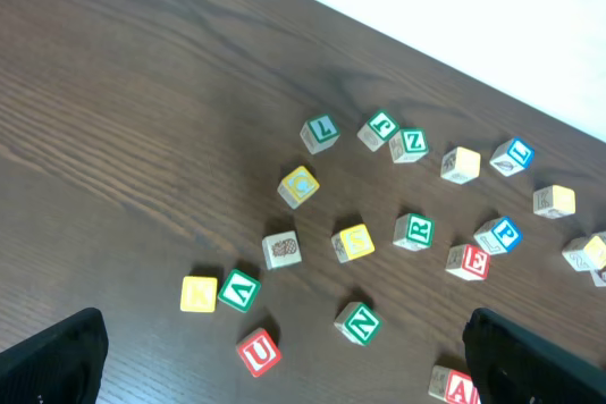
To be level with the green block at (241, 288), the gripper must still advance 7.8 inches.
With respect to the fingers, the green block at (241, 288) is located on the left.
